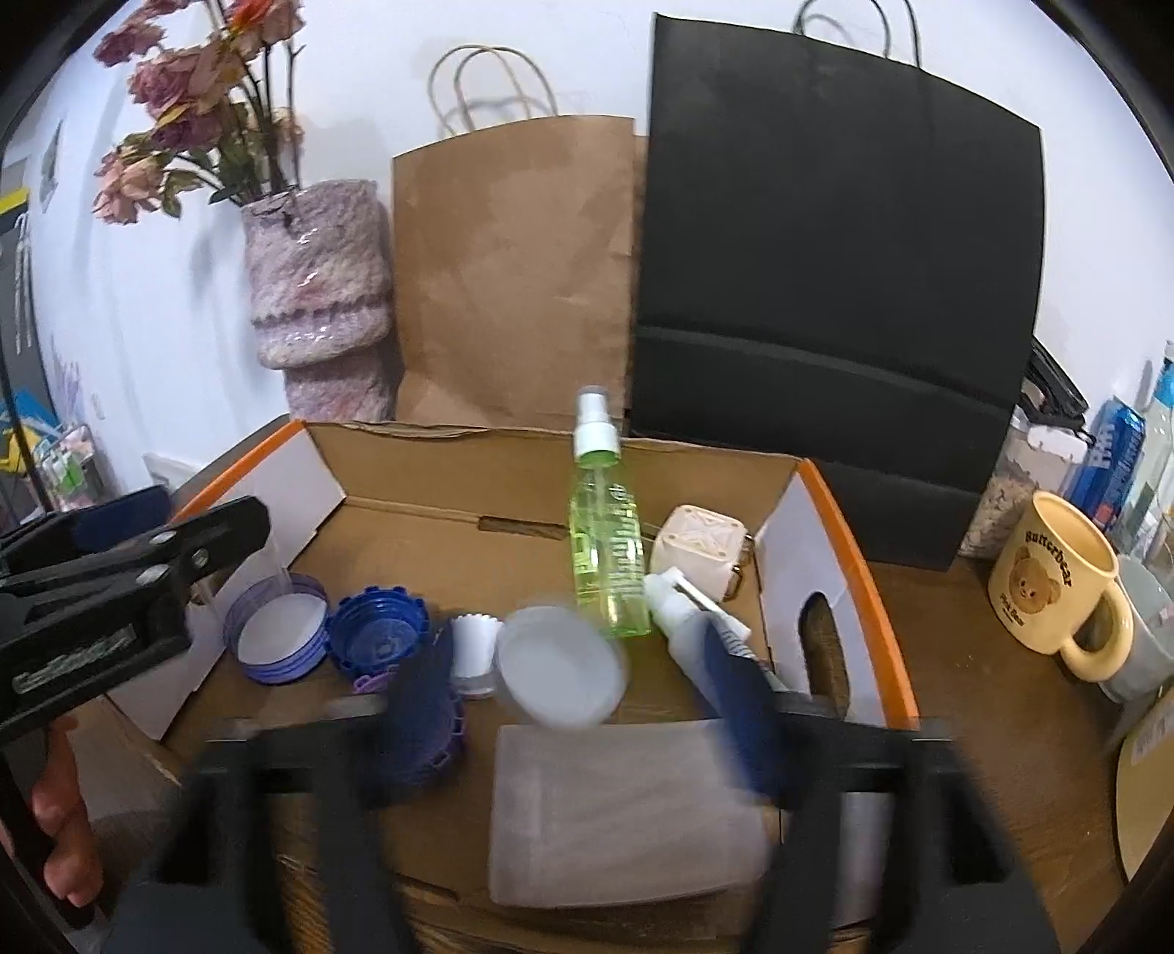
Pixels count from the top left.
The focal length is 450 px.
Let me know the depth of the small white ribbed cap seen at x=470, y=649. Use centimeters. About 18.3 centimeters.
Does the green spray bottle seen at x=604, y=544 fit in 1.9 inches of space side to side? Yep.
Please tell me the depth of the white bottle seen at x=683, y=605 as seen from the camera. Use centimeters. About 19.9 centimeters.
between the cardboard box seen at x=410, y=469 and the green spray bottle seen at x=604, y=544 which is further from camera The cardboard box.
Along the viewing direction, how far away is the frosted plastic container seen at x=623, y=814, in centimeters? About 11.0 centimeters.
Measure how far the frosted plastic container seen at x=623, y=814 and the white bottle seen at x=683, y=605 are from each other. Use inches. About 4.2 inches.
